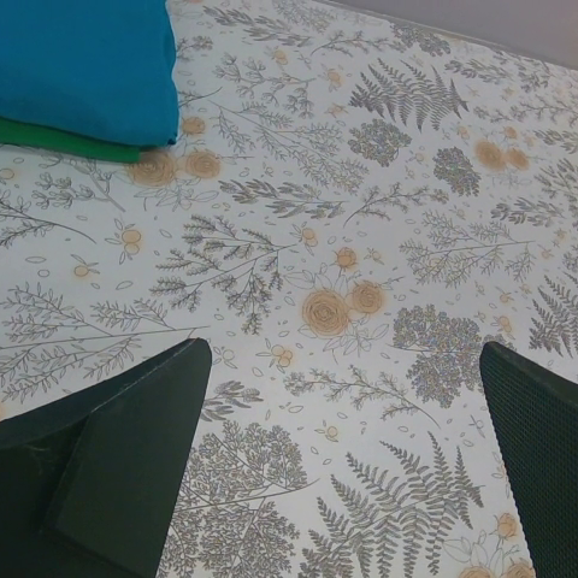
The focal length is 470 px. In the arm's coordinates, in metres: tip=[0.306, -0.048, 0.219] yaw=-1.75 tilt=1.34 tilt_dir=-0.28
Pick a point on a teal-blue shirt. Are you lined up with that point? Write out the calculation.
Teal-blue shirt: pixel (66, 60)
Spot straight below the gripper: (231, 439)
Offset right in the picture ~ -0.147 m
Offset up in the picture ~ 0.232 m
Picture right, in the arm's axes = (cos(yaw), sin(yaw)) = (cos(-1.75), sin(-1.75)) = (-0.178, -0.984)
Picture up, in the arm's axes = (-sin(yaw), cos(yaw)) = (0.984, -0.178)
Move = offset right * picture right + offset up * picture up = -0.147 * (-0.178, -0.984) + 0.232 * (0.984, -0.178) = (0.254, 0.103) m
New position = tip + move = (0.306, -0.048) + (0.254, 0.103) = (0.560, 0.055) m
Length of the move = sqrt(0.254**2 + 0.103**2) = 0.274 m
Lined up (within 0.02 m)? 0.274 >= 0.02, so no
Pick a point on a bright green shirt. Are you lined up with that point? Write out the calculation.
Bright green shirt: pixel (54, 140)
Spot straight below the gripper: (231, 439)
Offset right in the picture ~ -0.151 m
Offset up in the picture ~ 0.196 m
Picture right, in the arm's axes = (cos(yaw), sin(yaw)) = (cos(-1.75), sin(-1.75)) = (-0.178, -0.984)
Picture up, in the arm's axes = (-sin(yaw), cos(yaw)) = (0.984, -0.178)
Move = offset right * picture right + offset up * picture up = -0.151 * (-0.178, -0.984) + 0.196 * (0.984, -0.178) = (0.220, 0.114) m
New position = tip + move = (0.306, -0.048) + (0.220, 0.114) = (0.526, 0.066) m
Length of the move = sqrt(0.220**2 + 0.114**2) = 0.248 m
Lined up (within 0.02 m)? 0.248 >= 0.02, so no
